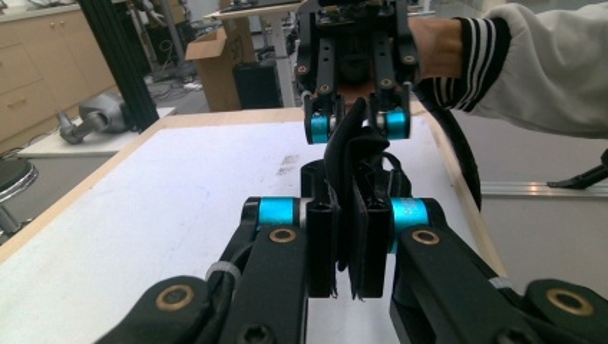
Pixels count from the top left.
Length of the straight line joining the strap at 354,168 and pixel 92,23? Tell me briefly.

Roughly 55.7 inches in a straight line.

distance from pixel 122,185 to pixel 516,182? Answer in a sentence.

I get 60.6 inches.

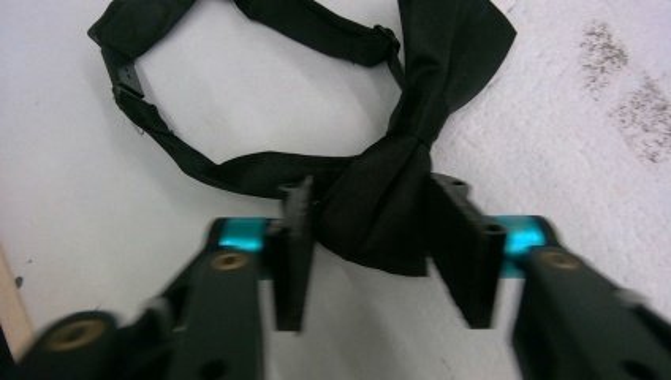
Length of the straight line joining pixel 193,197 and pixel 352,281? Tell me briefly.

Roughly 2.5 inches in a straight line.

distance from pixel 282,227 to pixel 314,298? Answer in a sentence.

I get 1.9 inches.

